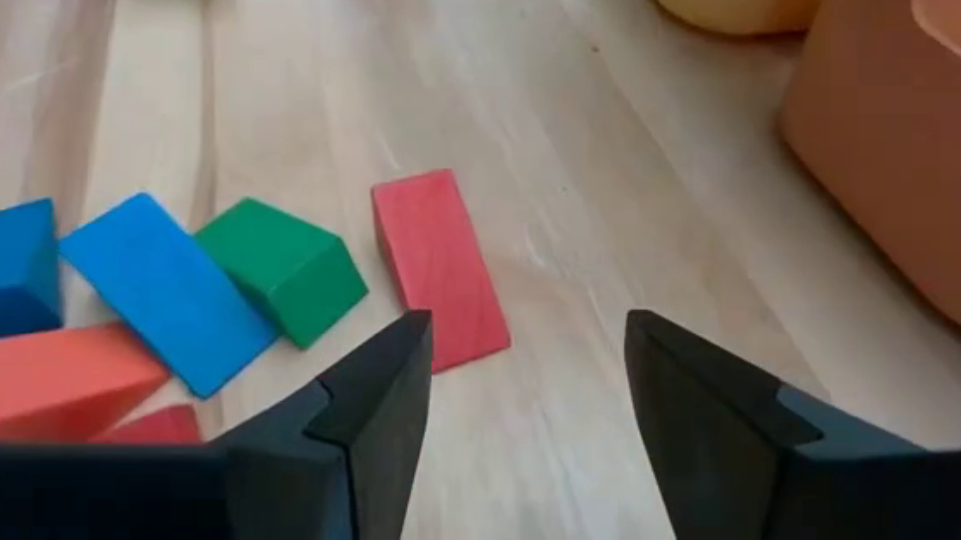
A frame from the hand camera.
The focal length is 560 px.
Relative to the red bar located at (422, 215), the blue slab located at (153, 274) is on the left in the image.
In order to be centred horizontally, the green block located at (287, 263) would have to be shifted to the right.
